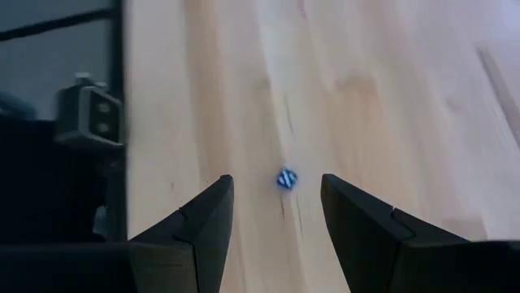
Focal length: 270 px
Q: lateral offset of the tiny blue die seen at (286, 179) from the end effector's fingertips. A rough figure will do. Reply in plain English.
Approximately 11 millimeters right.
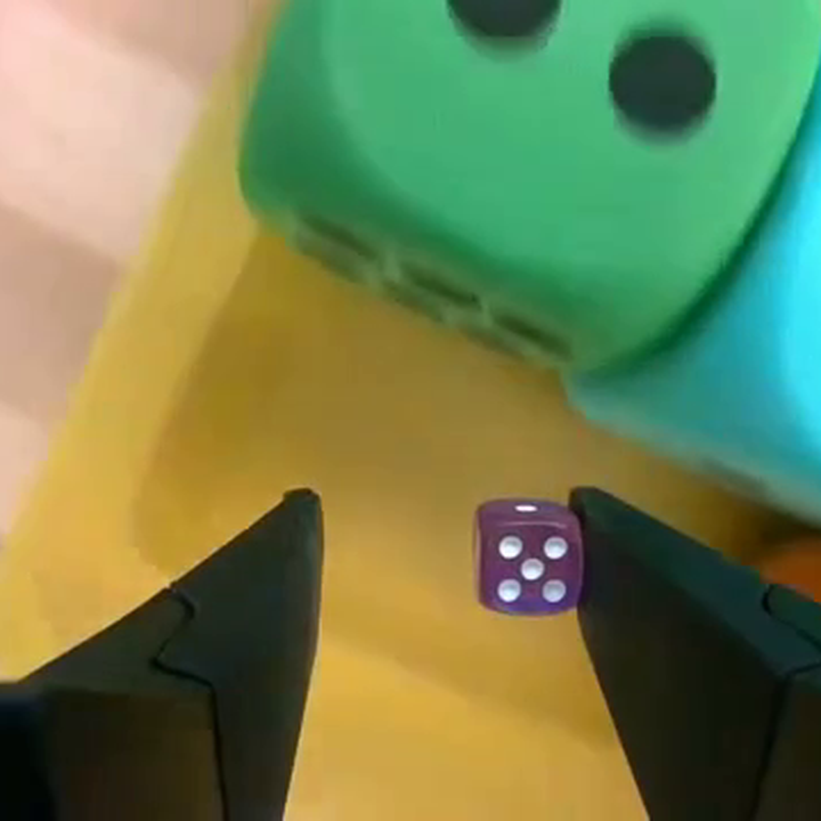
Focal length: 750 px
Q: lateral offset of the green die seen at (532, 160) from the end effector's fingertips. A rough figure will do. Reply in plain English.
Approximately 10 millimeters right.
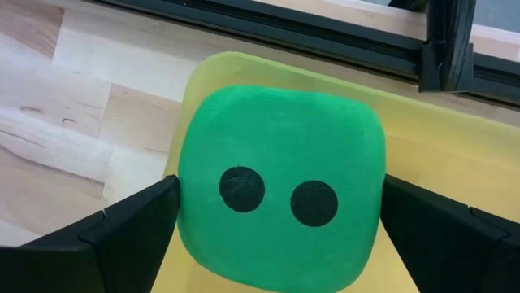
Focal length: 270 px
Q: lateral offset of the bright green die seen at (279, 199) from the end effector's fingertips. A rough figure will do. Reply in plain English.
Approximately 3 millimeters left.
